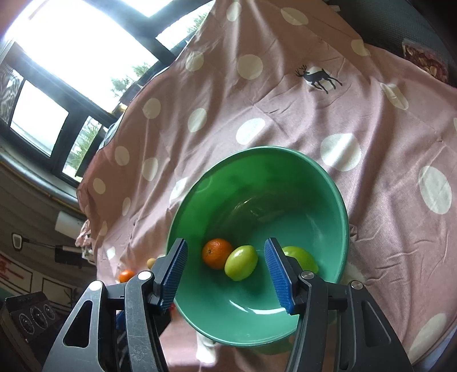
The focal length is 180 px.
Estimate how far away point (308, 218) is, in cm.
19.0
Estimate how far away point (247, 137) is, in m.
0.328
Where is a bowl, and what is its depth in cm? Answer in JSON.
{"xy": [257, 338], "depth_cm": 11.1}
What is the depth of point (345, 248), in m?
0.096
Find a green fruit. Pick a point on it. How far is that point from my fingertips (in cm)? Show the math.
Where the fingertips would meet: pixel (229, 245), depth ≈ 12.9 cm
Green fruit: pixel (241, 262), depth ≈ 19.3 cm
Forward = object depth − fingertip depth = 19.3 − 12.9 = 6.4 cm
Right of the fingertips ≈ 1.4 cm
Down from the fingertips ≈ 4.0 cm
Distance = √(forward² + right² + down²) = √(6.4² + 1.4² + 4.0²) = 7.7 cm
